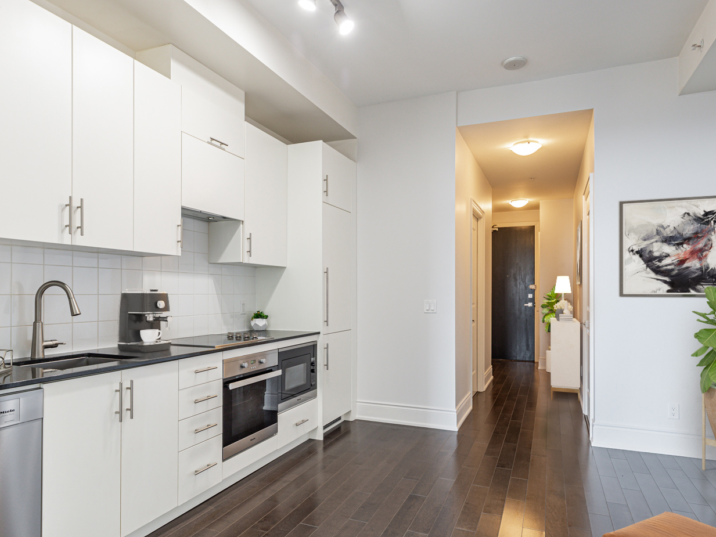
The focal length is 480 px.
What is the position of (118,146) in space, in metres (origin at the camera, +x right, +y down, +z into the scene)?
(-1.18, -0.60, 2.39)

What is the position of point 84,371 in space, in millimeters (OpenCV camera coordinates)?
(-1110, 422, 1928)

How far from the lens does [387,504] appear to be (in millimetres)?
2657

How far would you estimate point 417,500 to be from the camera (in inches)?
107

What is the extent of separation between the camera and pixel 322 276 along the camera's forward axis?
385cm

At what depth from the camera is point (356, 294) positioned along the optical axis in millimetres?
4529

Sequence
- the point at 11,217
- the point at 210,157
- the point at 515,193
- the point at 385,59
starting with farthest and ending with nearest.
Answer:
the point at 515,193 > the point at 385,59 > the point at 210,157 > the point at 11,217

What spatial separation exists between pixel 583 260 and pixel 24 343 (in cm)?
491

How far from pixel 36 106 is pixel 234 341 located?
1573 mm

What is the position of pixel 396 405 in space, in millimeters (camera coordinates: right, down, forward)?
(357, 1259, 4329)

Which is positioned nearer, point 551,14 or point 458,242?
point 551,14

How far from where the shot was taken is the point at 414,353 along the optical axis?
4305 millimetres

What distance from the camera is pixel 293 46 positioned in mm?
3470

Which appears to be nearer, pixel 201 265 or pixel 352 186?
pixel 201 265

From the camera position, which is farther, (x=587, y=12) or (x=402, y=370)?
(x=402, y=370)

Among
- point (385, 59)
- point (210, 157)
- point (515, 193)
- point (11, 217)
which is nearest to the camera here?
point (11, 217)

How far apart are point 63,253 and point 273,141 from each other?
1.77m

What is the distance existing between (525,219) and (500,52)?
562 cm

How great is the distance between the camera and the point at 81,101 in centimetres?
220

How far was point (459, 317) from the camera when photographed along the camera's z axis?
441cm

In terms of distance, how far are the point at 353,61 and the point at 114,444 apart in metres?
3.05

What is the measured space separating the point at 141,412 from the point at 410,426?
8.59 feet
